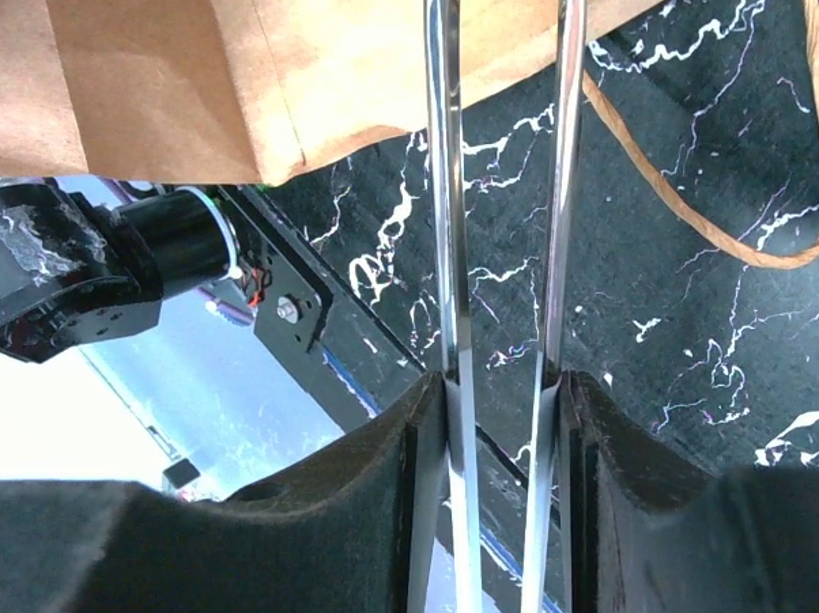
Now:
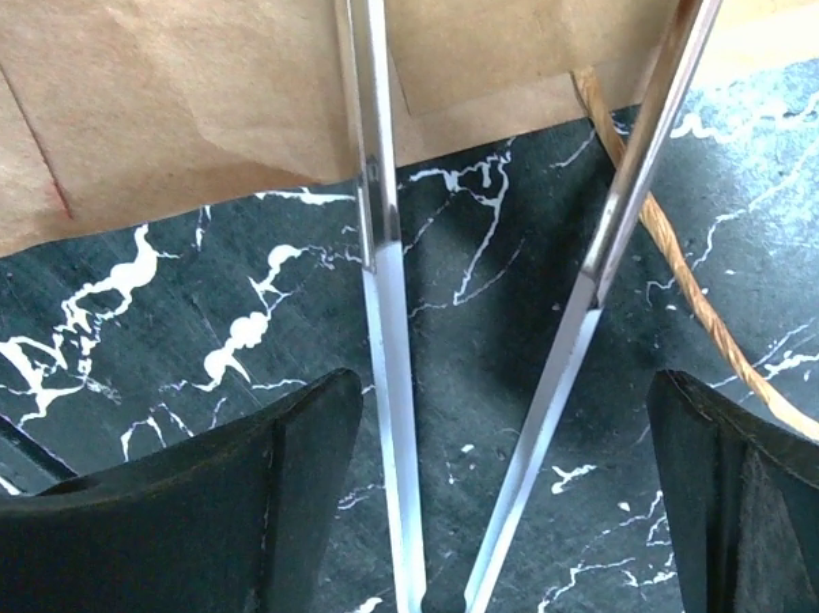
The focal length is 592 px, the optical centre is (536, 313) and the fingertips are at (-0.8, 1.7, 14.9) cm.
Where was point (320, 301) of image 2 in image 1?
[485, 214]
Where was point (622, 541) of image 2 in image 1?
[693, 383]
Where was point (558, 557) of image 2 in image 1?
[652, 397]
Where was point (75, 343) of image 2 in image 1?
[385, 255]
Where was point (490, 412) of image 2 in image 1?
[586, 280]
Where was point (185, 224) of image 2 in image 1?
[418, 174]
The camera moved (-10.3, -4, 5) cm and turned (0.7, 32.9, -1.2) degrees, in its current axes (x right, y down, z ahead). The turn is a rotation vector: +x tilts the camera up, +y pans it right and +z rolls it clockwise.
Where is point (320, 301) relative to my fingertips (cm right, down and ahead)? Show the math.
In image 1: (485, 214)
Lens distortion: small
Without the rotation = (485, 214) rotated by (-0.7, -32.9, 1.2) degrees = (80, 191)
Parallax in x = 80 - 320 = -240 px
Pixels from centre = 80 - 536 = -456 px
Depth = (focal length × move right - pixels from centre × move ahead) / parallax = (592 × (-10.3) - (-456) × 5) / (-240) = (-6097.6 - (-2280)) / (-240) = -3817.6 / (-240) = 15.9 cm
Right of the camera = (x - centre x) × depth / focal length = (320 - 536) × 15.9 / 592 = -5.8 cm
Down from the camera = (y - centre y) × depth / focal length = (301 - 313) × 15.9 / 592 = -0.3 cm
From the fingertips = (right, down, depth) - fingertips = (-5.8, -0.3, 15.9) - (-0.8, 1.7, 14.9) = (-5.0, -2.0, 1.0) cm
Would closing now pinch that exact spot? no
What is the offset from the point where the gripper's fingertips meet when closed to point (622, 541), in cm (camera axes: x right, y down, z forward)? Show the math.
In image 1: (693, 383)
Lens distortion: small
Without the rotation = (693, 383) rotated by (-0.7, -32.9, 1.2) degrees = (341, 391)
Parallax in x = 341 - 622 = -281 px
Pixels from centre = 341 - 536 = -195 px
Depth = (focal length × move right - pixels from centre × move ahead) / parallax = (592 × (-10.3) - (-195) × 5) / (-281) = (-6097.6 - (-975)) / (-281) = -5122.6 / (-281) = 18.2 cm
Right of the camera = (x - centre x) × depth / focal length = (622 - 536) × 18.2 / 592 = 2.6 cm
Down from the camera = (y - centre y) × depth / focal length = (541 - 313) × 18.2 / 592 = 7.0 cm
From the fingertips = (right, down, depth) - fingertips = (2.6, 7.0, 18.2) - (-0.8, 1.7, 14.9) = (3.4, 5.3, 3.3) cm
Would closing now pinch that exact spot? no
